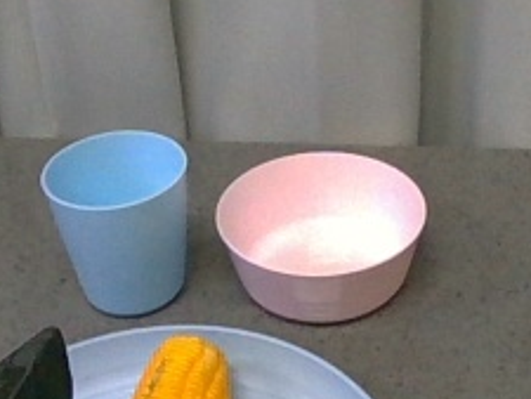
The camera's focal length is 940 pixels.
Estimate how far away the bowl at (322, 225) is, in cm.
54.5
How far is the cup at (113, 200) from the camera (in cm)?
52.7
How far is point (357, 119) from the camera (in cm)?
68.0
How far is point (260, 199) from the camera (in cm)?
57.2
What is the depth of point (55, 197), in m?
0.504
